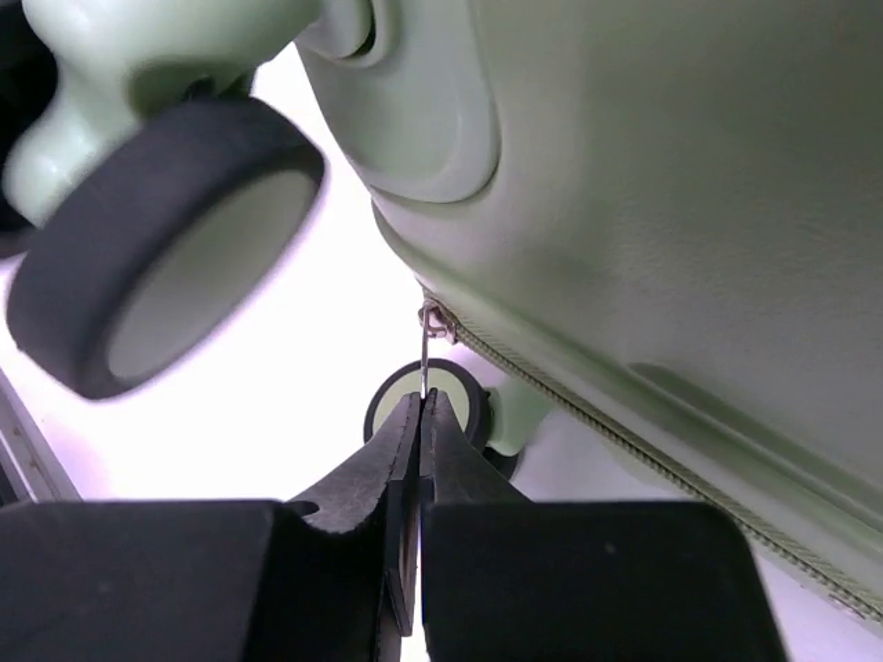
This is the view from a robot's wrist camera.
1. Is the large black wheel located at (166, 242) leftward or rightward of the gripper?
Left
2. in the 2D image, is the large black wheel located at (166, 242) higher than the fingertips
Yes
